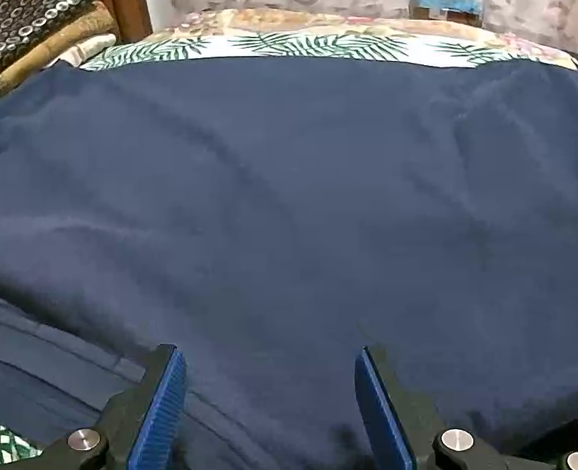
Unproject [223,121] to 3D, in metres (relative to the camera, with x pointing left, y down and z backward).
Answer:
(0.040, -0.071, -0.270)

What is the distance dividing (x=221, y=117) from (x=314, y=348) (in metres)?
0.178

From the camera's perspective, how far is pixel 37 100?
1.127 feet

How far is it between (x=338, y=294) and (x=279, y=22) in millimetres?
1316

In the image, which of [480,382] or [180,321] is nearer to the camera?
[480,382]

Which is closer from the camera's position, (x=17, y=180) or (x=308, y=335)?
(x=308, y=335)

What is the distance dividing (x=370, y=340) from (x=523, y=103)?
0.190 metres

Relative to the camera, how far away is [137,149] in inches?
10.12

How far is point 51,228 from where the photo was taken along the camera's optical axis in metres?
0.199

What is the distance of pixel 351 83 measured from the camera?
0.962ft

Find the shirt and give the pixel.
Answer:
(274, 216)

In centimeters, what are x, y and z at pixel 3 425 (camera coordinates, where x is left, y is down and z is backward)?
(10.7, 7.2, -13.0)

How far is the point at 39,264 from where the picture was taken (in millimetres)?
179

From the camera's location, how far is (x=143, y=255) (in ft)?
0.613

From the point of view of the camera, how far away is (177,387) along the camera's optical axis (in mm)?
105

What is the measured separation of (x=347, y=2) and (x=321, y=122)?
6.254 ft

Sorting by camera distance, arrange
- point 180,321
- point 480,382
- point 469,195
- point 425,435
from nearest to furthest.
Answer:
point 425,435 < point 480,382 < point 180,321 < point 469,195

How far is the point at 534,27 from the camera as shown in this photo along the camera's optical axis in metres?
1.576
